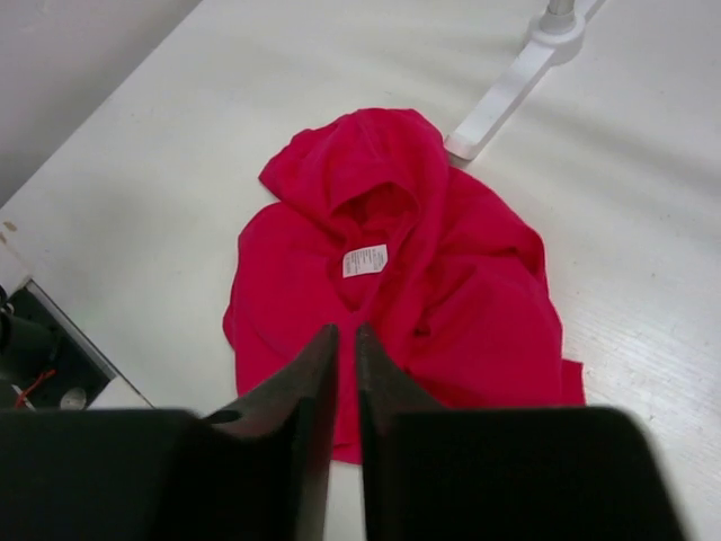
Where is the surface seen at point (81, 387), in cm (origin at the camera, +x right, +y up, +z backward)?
(-29.4, -11.9, -46.1)

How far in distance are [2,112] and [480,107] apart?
0.640 metres

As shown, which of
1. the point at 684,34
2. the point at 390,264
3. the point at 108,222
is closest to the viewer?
the point at 390,264

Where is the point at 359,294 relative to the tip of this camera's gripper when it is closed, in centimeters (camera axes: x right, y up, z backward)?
(0.3, 0.2, -22.6)

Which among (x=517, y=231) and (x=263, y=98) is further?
(x=263, y=98)

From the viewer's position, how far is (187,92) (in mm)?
610

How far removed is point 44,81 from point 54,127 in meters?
0.069

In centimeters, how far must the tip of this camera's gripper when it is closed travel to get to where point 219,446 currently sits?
11.6

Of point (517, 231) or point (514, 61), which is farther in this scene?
point (514, 61)

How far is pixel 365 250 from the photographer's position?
396mm

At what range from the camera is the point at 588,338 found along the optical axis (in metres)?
0.359

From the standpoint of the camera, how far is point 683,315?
1.143 feet

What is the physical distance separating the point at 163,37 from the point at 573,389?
2.510 ft

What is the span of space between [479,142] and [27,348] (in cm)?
49.7

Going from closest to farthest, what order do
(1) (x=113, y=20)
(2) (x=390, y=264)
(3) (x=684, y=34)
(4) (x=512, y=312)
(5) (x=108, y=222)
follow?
(4) (x=512, y=312) < (2) (x=390, y=264) < (3) (x=684, y=34) < (5) (x=108, y=222) < (1) (x=113, y=20)

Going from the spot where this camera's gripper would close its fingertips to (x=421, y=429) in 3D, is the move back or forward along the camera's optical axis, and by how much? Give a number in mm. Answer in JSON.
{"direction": "back", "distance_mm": 117}

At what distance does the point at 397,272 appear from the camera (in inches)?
14.55

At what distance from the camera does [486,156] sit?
0.451m

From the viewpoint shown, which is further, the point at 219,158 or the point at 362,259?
the point at 219,158

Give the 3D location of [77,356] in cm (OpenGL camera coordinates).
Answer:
(-30.9, -9.0, -47.6)

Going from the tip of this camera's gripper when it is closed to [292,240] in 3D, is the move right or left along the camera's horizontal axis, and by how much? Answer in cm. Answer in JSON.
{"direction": "left", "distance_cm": 5.8}

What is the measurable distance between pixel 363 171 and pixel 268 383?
321 millimetres

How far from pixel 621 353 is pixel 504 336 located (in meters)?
0.111

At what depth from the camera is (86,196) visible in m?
0.580

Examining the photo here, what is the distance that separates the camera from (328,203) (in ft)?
1.370

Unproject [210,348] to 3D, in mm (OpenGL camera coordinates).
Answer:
(-152, -75, -443)

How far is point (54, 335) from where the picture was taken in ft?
1.591
